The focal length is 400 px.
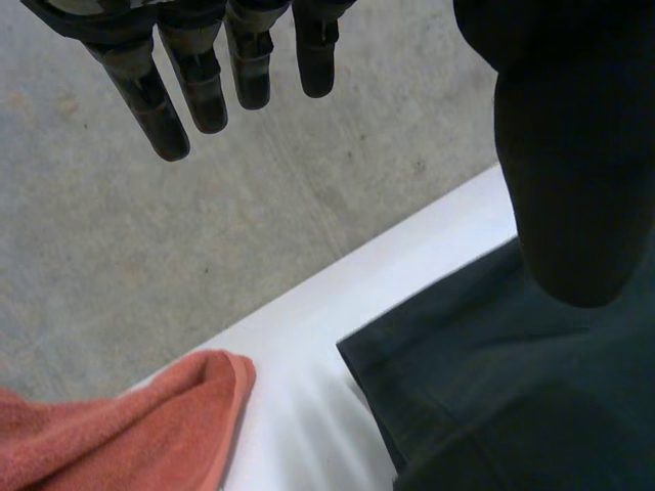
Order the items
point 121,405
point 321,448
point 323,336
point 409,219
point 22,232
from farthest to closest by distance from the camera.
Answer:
point 409,219
point 22,232
point 323,336
point 121,405
point 321,448

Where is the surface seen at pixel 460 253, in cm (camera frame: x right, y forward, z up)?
(15.0, 45.8, -0.5)

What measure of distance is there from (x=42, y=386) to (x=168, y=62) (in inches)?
20.65

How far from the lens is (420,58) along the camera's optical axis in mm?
722

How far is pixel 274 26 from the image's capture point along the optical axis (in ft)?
2.127

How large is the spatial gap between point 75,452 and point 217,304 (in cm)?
38.4

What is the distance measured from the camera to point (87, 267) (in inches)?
23.71

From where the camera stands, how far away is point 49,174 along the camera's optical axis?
1.892 ft

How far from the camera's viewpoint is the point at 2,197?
0.563 meters

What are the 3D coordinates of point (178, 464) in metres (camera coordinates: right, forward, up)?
(-0.116, 0.307, -0.167)

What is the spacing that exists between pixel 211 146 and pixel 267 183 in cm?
10.5

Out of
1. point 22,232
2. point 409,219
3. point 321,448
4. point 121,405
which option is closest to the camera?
point 321,448

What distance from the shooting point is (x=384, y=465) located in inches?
9.20

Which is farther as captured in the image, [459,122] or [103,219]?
[459,122]

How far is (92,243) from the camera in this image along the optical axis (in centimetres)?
60.1

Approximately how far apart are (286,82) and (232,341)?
1.383ft

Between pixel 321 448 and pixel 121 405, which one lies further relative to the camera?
pixel 121 405

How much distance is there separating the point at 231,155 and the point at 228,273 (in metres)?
0.192

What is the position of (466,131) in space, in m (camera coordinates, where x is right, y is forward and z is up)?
(0.262, 0.763, 0.224)

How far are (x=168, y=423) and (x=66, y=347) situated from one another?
1.223 feet

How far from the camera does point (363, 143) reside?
0.707m

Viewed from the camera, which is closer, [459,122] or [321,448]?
[321,448]

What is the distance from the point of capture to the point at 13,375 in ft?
1.930
